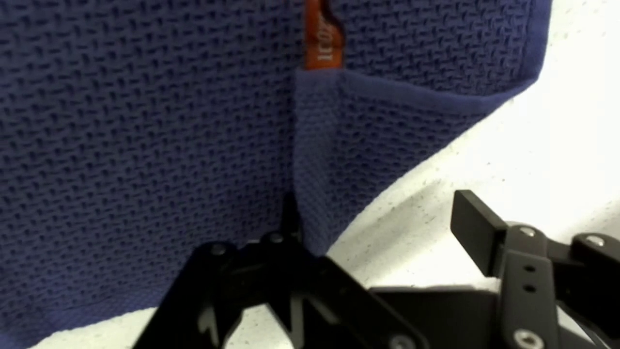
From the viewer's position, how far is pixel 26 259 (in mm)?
133

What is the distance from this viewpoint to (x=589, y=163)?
0.646 feet

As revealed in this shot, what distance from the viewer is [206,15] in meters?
0.104

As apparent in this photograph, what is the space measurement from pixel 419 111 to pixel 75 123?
0.114 meters

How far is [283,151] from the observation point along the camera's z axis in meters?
0.136

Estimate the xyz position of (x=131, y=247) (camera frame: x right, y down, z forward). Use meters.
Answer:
(-0.073, 0.029, 0.144)

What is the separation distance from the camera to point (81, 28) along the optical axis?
0.098 metres

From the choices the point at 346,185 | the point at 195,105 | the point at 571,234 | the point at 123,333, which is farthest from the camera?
the point at 571,234

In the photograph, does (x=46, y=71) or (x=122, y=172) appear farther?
(x=122, y=172)

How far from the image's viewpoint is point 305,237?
0.491 feet

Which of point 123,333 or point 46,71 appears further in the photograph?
point 123,333

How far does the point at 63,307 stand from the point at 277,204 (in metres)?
0.103

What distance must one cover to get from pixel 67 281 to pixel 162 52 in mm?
105

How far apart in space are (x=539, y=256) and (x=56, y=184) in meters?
0.153

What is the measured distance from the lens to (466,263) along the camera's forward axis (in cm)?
22.8

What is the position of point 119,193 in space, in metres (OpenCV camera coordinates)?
(-0.070, 0.006, 0.129)

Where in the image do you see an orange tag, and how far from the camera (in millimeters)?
(324, 46), 116 millimeters

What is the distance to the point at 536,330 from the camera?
0.071 metres
